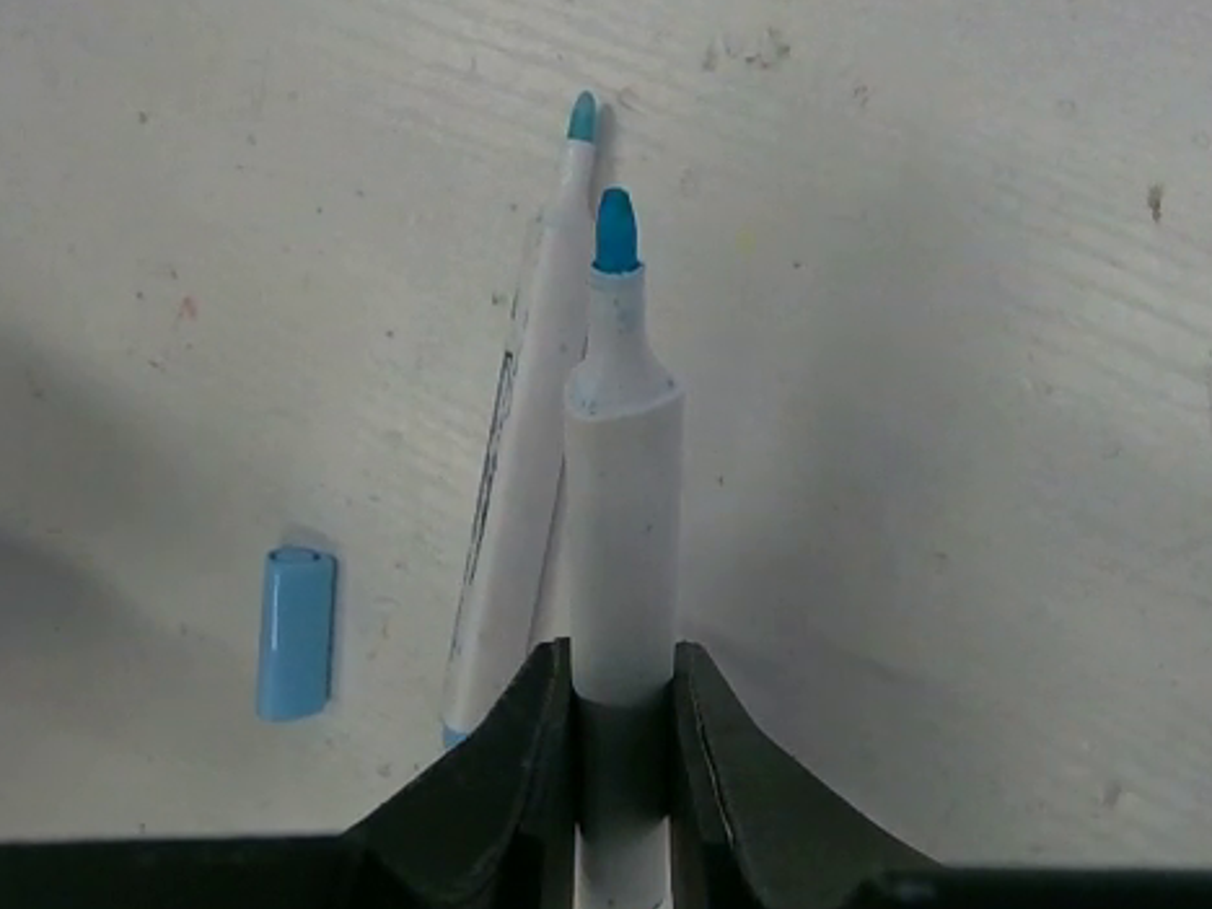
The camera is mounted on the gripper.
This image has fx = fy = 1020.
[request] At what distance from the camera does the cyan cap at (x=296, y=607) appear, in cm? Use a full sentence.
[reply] The cyan cap at (x=296, y=607) lies at roughly 18.5 cm from the camera.
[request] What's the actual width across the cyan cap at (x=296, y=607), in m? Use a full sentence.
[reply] To grasp the cyan cap at (x=296, y=607), the gripper must open about 0.012 m.
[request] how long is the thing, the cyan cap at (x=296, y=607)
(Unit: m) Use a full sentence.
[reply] In the real world, the longest dimension of the cyan cap at (x=296, y=607) is about 0.032 m.
